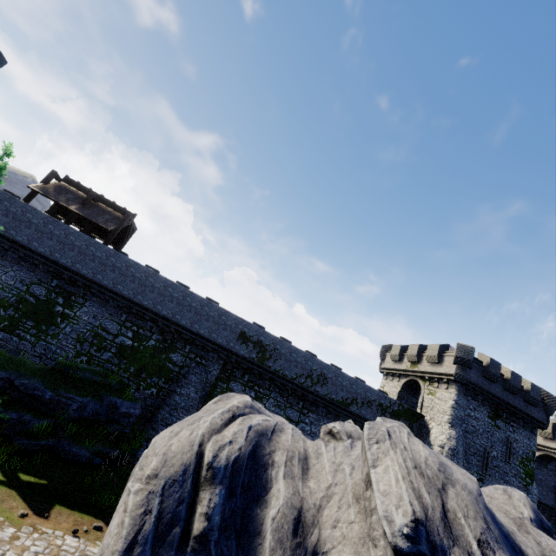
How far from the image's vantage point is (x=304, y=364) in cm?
2266

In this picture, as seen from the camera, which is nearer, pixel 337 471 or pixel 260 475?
pixel 260 475

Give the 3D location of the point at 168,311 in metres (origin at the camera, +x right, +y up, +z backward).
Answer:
(-8.05, -2.45, -20.38)

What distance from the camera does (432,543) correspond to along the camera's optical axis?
1.59 metres

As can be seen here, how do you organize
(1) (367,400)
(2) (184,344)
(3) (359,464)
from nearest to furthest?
(3) (359,464) → (2) (184,344) → (1) (367,400)

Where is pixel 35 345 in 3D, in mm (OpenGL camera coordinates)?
(-15599, -4325, -17859)

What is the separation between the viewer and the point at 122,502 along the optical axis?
8.09 ft

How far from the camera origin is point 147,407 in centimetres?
1897

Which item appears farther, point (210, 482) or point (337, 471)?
point (337, 471)

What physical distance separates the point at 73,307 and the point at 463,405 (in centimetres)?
3121

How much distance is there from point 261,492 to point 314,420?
22126 millimetres

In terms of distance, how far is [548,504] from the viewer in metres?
27.2

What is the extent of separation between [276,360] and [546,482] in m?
30.9

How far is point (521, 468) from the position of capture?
2380cm

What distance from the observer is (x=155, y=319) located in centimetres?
2023

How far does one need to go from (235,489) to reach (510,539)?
8.44ft

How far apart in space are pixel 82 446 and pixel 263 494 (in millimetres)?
14277

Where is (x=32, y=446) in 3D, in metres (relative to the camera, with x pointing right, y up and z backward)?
(-10.26, -7.03, -11.62)

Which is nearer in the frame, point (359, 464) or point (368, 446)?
point (368, 446)

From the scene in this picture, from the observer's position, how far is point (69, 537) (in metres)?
8.42

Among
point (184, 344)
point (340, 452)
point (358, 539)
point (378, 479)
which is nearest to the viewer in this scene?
point (378, 479)

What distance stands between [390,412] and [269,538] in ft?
84.3

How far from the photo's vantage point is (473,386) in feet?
77.9
